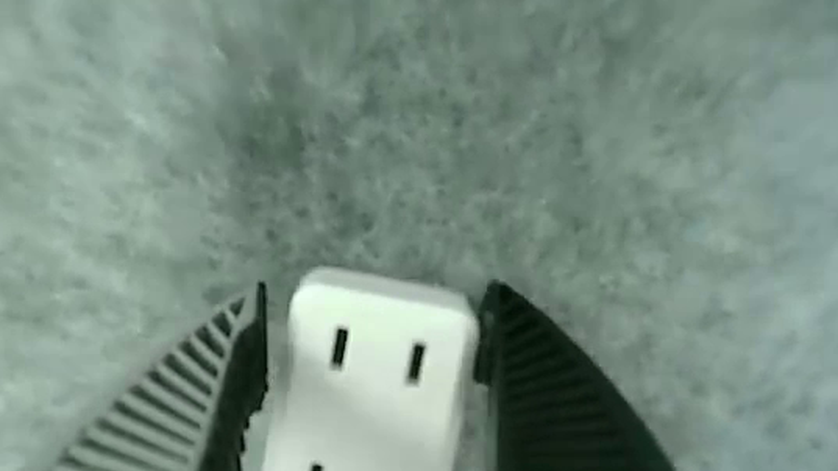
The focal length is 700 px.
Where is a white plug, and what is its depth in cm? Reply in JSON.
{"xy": [375, 378], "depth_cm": 11.2}
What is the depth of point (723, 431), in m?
0.141
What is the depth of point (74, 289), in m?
0.123
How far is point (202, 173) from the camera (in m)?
0.119
